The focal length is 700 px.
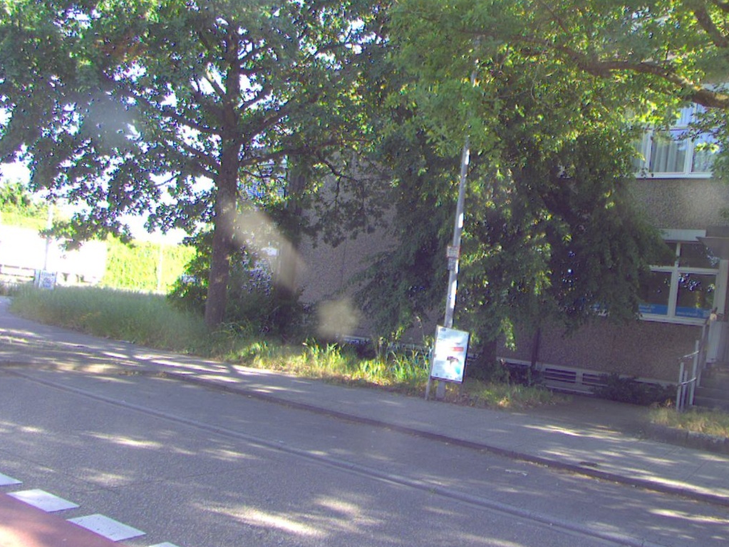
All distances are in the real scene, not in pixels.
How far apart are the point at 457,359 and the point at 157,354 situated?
6.32m

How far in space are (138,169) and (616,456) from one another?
13459 millimetres

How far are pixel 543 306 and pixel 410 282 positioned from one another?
2810 millimetres

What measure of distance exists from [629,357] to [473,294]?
7227 mm

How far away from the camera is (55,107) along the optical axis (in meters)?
17.7

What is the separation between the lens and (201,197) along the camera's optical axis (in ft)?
71.2

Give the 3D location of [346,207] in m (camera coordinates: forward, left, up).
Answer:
(22.16, 0.51, 1.96)

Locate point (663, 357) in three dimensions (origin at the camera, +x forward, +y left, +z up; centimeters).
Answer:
(1820, -803, -216)

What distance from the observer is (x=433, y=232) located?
14.3 m

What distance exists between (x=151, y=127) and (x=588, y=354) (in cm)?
1259

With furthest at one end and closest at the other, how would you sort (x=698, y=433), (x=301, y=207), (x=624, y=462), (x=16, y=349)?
1. (x=301, y=207)
2. (x=16, y=349)
3. (x=698, y=433)
4. (x=624, y=462)

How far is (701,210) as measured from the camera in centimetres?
1808

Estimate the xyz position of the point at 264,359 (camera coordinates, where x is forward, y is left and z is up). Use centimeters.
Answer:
(1430, 201, -168)

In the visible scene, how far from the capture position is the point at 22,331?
16604 millimetres

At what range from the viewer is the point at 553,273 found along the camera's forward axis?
15.1m

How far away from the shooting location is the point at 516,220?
45.8 ft

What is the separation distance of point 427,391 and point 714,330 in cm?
717

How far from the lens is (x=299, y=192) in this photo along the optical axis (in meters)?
21.6

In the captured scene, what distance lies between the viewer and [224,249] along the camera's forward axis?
55.5 ft

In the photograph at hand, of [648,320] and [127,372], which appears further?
[648,320]

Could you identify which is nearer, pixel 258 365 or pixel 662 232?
pixel 258 365

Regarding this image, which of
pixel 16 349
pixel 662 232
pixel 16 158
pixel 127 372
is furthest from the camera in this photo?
pixel 16 158

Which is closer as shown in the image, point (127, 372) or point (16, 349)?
point (127, 372)
